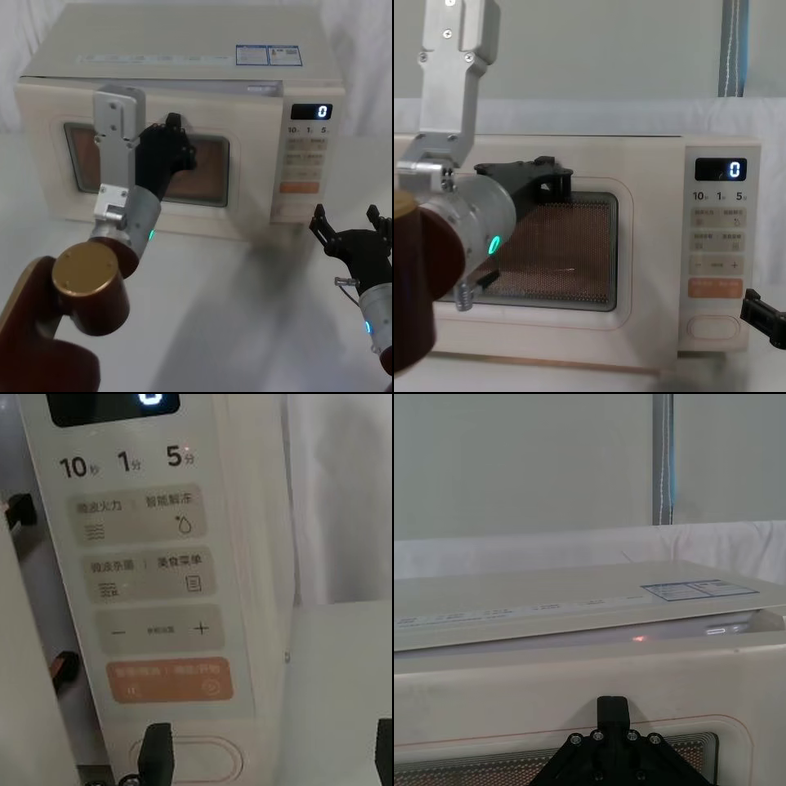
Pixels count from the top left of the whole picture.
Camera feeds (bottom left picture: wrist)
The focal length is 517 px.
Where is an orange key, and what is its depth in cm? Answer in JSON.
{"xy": [166, 680], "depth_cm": 23.8}
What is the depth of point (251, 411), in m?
0.270
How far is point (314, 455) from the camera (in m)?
0.531
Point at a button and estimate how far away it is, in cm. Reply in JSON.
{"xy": [192, 756], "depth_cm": 25.2}
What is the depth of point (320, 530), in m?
0.556
